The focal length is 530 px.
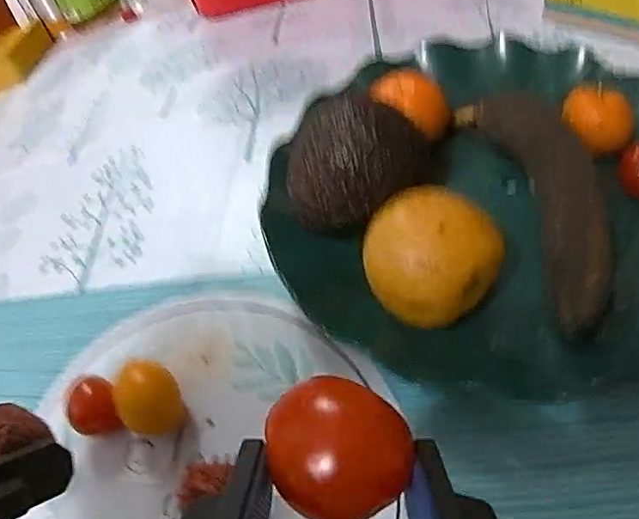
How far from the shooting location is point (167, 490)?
0.205 m

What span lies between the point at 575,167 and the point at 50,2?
655mm

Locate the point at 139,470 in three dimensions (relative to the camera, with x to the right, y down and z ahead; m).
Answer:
(-0.083, 0.093, 0.214)

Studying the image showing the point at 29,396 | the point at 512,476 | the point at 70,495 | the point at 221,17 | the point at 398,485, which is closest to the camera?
the point at 398,485

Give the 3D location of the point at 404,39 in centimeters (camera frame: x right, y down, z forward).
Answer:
(6.4, -17.1, 37.6)

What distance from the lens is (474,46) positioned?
30.7 cm

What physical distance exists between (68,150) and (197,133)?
0.132m

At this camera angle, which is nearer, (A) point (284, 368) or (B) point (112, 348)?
(A) point (284, 368)

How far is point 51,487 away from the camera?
134mm

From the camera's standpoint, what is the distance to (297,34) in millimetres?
417

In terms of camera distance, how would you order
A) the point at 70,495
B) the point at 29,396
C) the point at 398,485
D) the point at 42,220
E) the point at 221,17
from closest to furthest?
1. the point at 398,485
2. the point at 70,495
3. the point at 29,396
4. the point at 42,220
5. the point at 221,17

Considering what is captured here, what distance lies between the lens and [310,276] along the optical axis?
0.230 meters

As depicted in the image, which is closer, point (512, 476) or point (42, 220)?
point (512, 476)

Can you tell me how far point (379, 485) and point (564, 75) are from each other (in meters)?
0.282

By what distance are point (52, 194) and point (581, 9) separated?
16.72 inches

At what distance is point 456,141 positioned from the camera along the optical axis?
28.2 cm

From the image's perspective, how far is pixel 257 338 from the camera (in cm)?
24.2

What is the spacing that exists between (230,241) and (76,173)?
0.176 m

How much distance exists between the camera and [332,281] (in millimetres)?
230

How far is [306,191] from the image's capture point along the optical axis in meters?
0.232

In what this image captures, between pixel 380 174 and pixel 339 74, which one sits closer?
pixel 380 174

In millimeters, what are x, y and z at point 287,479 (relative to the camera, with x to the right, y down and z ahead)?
(-7, 46, 105)
